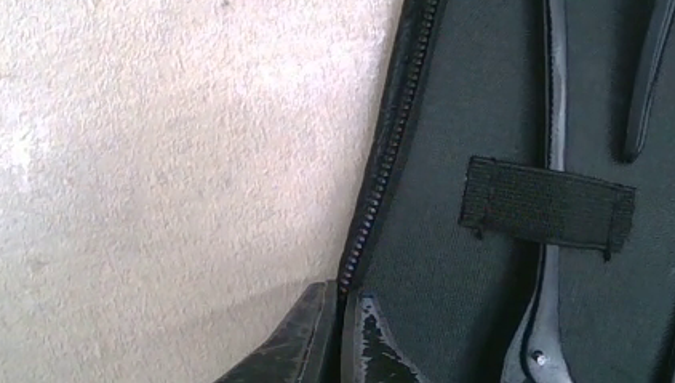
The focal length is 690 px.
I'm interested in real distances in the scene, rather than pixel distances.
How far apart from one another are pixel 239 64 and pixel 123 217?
4.0 cm

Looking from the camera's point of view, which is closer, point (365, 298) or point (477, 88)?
point (365, 298)

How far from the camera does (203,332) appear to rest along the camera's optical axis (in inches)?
6.01

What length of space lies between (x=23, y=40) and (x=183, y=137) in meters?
0.036

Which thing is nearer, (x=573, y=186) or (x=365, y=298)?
(x=365, y=298)

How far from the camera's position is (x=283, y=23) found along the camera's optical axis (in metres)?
0.150

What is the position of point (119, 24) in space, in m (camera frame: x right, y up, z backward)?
(-0.045, 0.034, -0.145)

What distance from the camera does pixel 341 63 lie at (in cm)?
15.3

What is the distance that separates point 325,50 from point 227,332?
6.6cm

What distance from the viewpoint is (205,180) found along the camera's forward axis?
5.91 inches

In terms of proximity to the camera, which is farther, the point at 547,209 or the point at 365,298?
the point at 547,209

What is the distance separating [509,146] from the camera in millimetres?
157

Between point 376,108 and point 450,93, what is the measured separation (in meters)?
0.017

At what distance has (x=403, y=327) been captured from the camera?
15.8 centimetres

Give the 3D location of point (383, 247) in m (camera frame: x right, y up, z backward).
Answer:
(0.011, -0.013, -0.156)

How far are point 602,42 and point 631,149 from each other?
0.086ft

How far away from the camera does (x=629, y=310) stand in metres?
0.162

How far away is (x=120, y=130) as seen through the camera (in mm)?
146

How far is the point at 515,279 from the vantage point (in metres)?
0.159

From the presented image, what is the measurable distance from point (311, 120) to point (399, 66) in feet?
0.076

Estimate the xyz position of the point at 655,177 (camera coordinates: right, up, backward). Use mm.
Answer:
(76, 3, -161)
